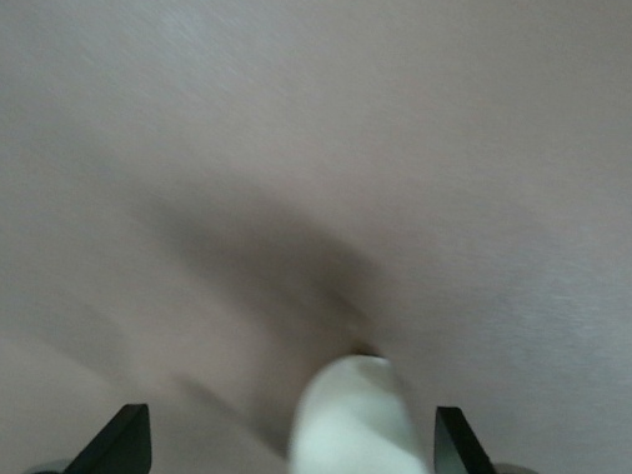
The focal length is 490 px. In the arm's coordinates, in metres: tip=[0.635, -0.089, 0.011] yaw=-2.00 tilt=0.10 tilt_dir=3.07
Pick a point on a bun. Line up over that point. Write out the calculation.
Bun: pixel (359, 453)
Spot straight below the gripper: (292, 435)
Error right in the image ≈ 0.021 m
Error up in the image ≈ 0.004 m
Image right, in the arm's axes = (cos(yaw), sin(yaw)) = (cos(-2.00), sin(-2.00)) = (-0.416, -0.909)
Image up, in the arm's axes = (-sin(yaw), cos(yaw)) = (0.909, -0.416)
Move = error right * image right + error up * image up = 0.021 * (-0.416, -0.909) + 0.004 * (0.909, -0.416) = (-0.005, -0.021) m
New position = tip + move = (0.635, -0.089) + (-0.005, -0.021) = (0.630, -0.110) m
Length of the move = sqrt((-0.005)^2 + (-0.021)^2) = 0.022 m
Lined up before the move (within 0.02 m)? 0.022 >= 0.02, so no
